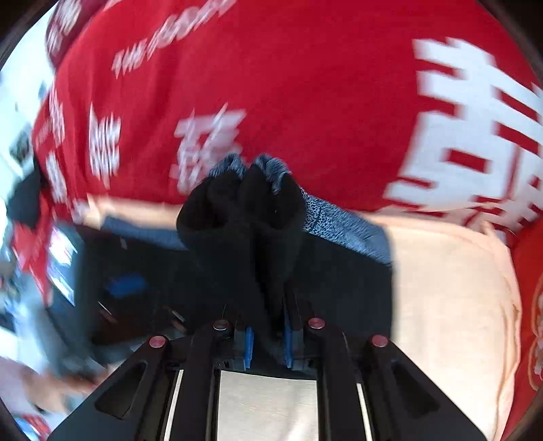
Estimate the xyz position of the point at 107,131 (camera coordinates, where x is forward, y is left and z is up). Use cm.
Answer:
(31.6, 35.9, 21.7)

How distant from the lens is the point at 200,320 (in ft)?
0.814

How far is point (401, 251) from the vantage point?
0.247m

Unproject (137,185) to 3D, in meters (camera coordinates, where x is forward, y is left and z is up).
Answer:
(0.385, 0.291, 0.097)

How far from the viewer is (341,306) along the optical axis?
22.0cm

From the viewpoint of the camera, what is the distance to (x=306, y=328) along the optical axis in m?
0.076

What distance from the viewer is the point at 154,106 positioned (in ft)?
0.882

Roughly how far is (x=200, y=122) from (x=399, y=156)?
0.889 feet

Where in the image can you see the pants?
(251, 217)

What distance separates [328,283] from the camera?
0.239 m

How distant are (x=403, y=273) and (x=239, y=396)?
256 millimetres

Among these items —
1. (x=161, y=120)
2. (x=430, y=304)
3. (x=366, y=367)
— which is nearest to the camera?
(x=366, y=367)

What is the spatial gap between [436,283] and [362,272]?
0.112 m

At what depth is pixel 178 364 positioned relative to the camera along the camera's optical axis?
0.198 ft

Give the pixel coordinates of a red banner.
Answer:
[305,84]

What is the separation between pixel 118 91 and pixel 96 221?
388 mm

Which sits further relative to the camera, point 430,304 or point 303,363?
point 430,304

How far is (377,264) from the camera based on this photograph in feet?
0.816

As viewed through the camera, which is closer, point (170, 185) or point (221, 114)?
point (221, 114)
